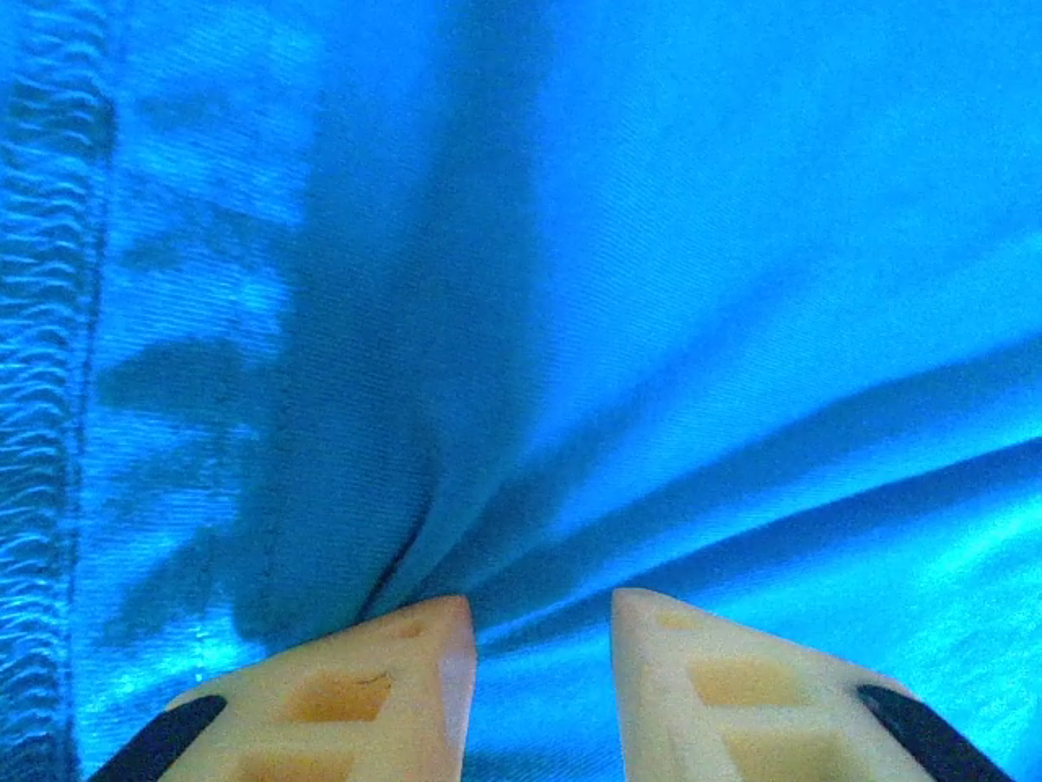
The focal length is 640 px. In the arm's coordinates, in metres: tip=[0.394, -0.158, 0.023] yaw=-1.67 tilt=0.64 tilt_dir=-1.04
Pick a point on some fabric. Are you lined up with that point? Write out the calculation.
Fabric: pixel (529, 308)
Going straight down, the gripper lands at: (525, 614)
Error right in the picture ≈ 0.001 m
Error up in the picture ≈ 0.046 m
Picture right, in the arm's axes = (cos(yaw), sin(yaw)) = (cos(-1.67), sin(-1.67)) = (-0.099, -0.995)
Picture up, in the arm's axes = (-sin(yaw), cos(yaw)) = (0.995, -0.099)
Move = error right × picture right + error up × picture up = 0.001 × (-0.099, -0.995) + 0.046 × (0.995, -0.099) = (0.046, -0.006) m
Target = tip + move = (0.394, -0.158) + (0.046, -0.006) = (0.440, -0.164) m
Distance to move = √(0.046² + (-0.006)²) = 0.046 m
Lined up (within 0.02 m)? 0.046 ≥ 0.02, so no
